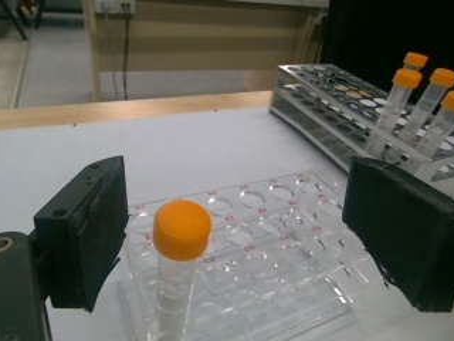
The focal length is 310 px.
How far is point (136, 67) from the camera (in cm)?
152.4
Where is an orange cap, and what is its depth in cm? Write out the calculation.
Location: (182, 219)
Edge pixels: (182, 199), (182, 260)
Apparent size = 260 − 199 = 61 px
True size ≈ 2.2 cm
Distance from the camera = focal length × true size / apparent size = 310 × 2.2 / 61 = 11.2 cm
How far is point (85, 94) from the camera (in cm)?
208.8
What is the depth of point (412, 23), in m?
1.087
